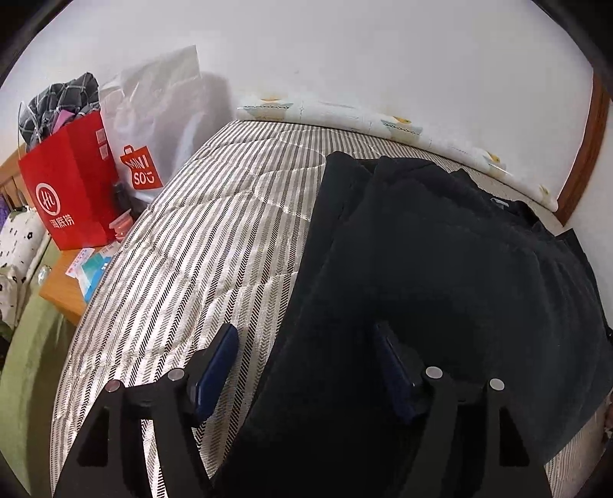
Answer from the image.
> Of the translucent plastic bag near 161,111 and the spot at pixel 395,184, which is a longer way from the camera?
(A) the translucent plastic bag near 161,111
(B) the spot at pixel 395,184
A
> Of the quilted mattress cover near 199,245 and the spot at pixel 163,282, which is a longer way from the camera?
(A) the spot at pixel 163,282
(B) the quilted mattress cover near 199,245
B
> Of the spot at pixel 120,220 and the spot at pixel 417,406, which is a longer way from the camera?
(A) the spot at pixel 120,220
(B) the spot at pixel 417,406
A
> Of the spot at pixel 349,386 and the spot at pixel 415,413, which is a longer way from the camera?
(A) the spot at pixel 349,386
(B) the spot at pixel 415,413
A
